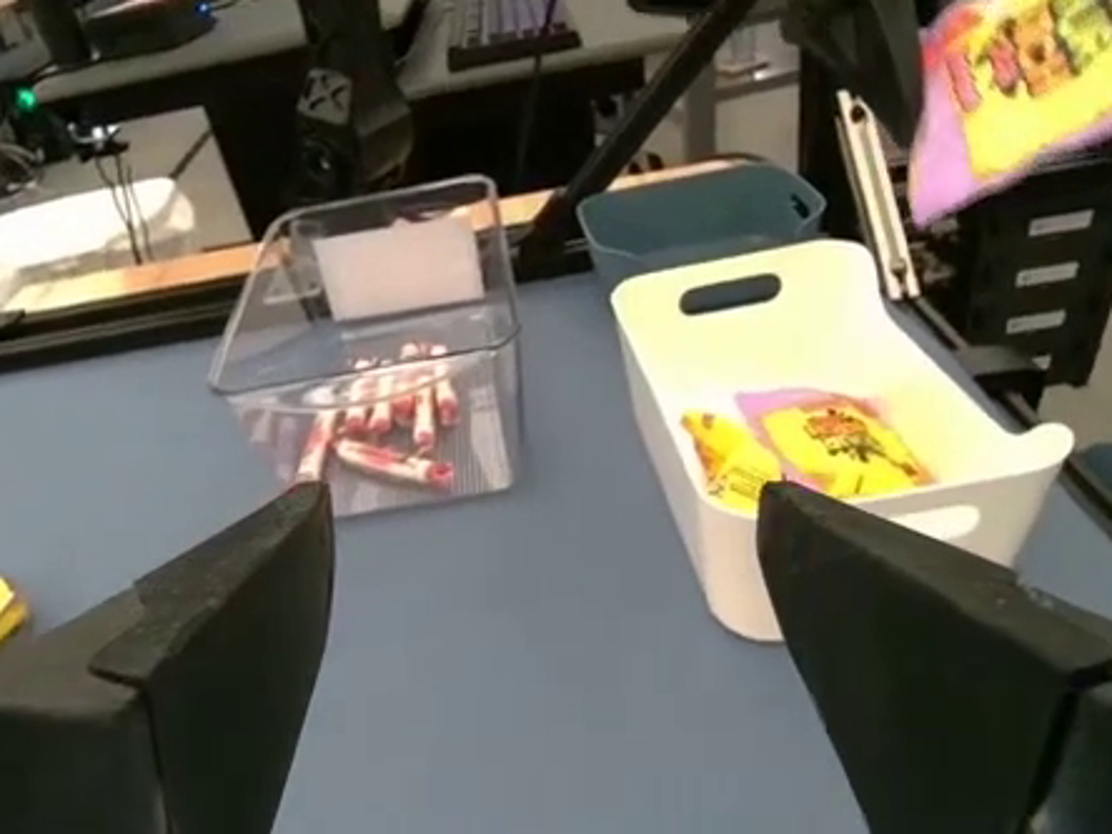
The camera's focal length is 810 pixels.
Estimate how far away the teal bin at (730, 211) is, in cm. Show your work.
Physical size ≈ 15.7 cm
Opposite edges: (589, 246), (812, 189)
Apparent size = √((812 - 589)² + (246 - 189)²) = 230 px
Depth = focal length × physical size / apparent size = 810 × 15.7 / 230 = 55.3 cm
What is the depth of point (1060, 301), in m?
0.639
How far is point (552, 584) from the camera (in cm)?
38.6
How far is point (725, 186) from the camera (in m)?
0.592
